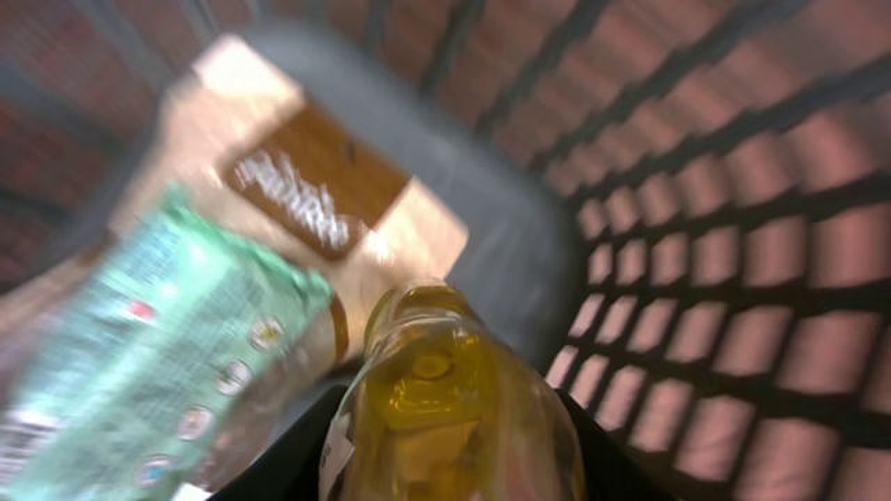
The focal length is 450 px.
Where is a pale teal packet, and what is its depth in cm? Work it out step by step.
Location: (192, 308)
Edges: (64, 307), (216, 429)
Size in pixels = √((216 - 64)² + (429 - 307)²) = 195 px
Actual size ≈ 7.1 cm
Distance from the camera = focal length × actual size / size in pixels = 450 × 7.1 / 195 = 16.4 cm
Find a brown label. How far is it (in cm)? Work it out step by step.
Location: (316, 180)
Edges: (263, 139), (373, 224)
Size in pixels = √((373 - 263)² + (224 - 139)²) = 139 px
Actual size ≈ 6.3 cm
Distance from the camera = focal length × actual size / size in pixels = 450 × 6.3 / 139 = 20.4 cm
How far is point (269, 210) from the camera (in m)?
0.198
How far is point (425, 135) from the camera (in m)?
0.243
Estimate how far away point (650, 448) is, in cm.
16.2
